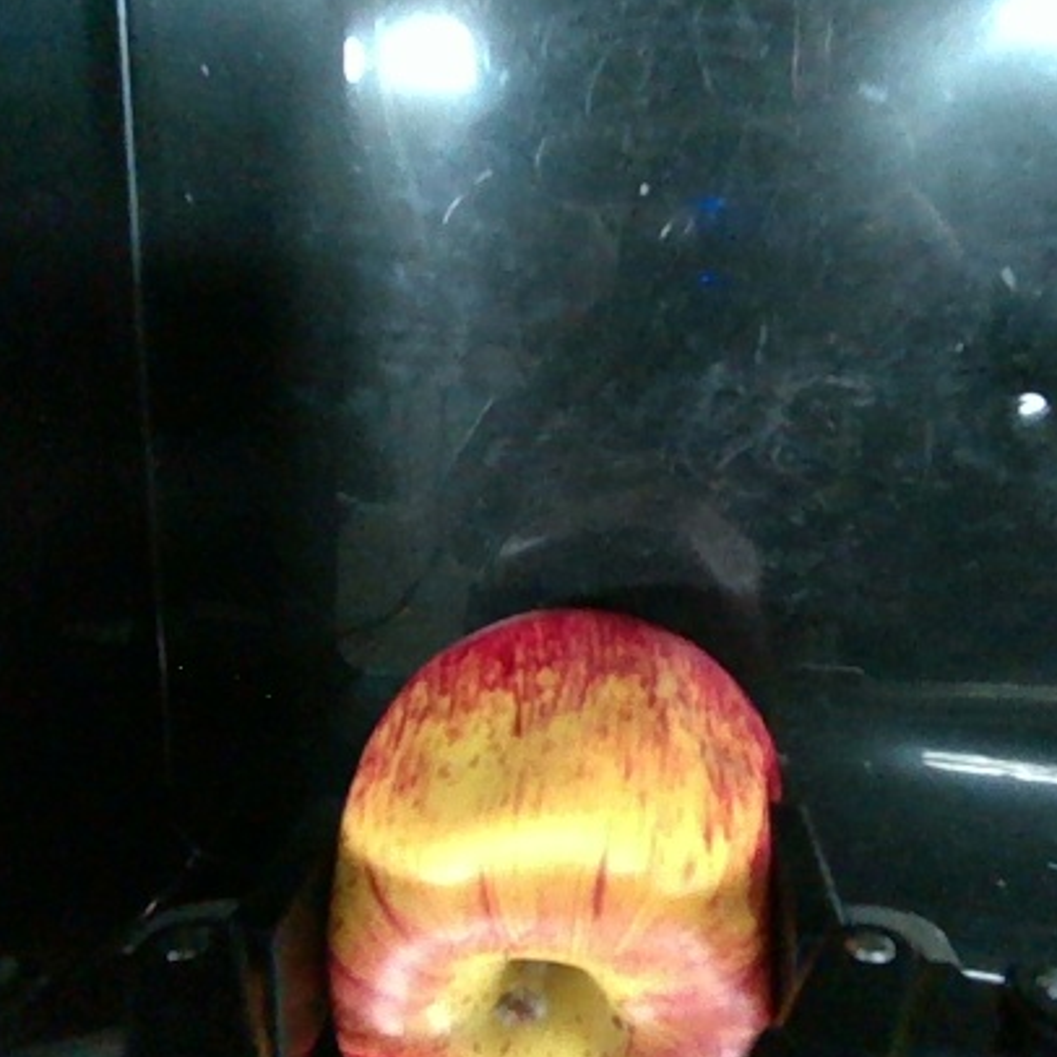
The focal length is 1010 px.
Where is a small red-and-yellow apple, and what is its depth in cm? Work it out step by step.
Pixel: (555, 865)
Edges: (339, 861), (771, 861)
Size in the image = 771 - 339 = 432 px
Physical size ≈ 5.7 cm
Depth = focal length * physical size / size in the image = 1010 * 5.7 / 432 = 13.3 cm
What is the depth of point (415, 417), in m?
0.17
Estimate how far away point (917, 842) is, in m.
0.18
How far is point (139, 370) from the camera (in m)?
0.18
